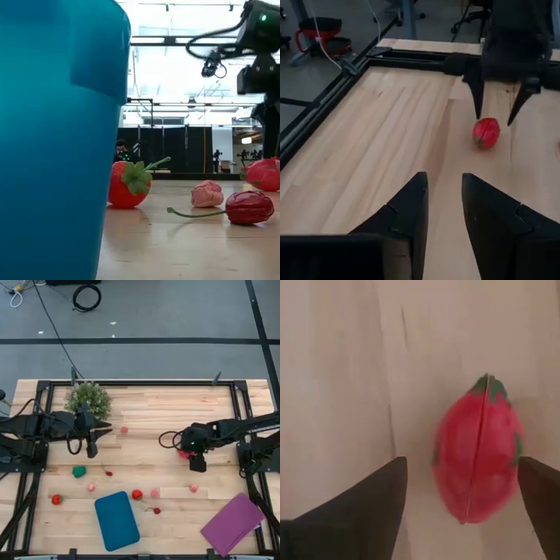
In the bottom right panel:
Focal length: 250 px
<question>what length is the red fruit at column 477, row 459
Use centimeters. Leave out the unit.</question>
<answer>7.3</answer>
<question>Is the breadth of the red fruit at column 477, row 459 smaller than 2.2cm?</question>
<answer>no</answer>
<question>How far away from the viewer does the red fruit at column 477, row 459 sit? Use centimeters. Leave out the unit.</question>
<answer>11.6</answer>
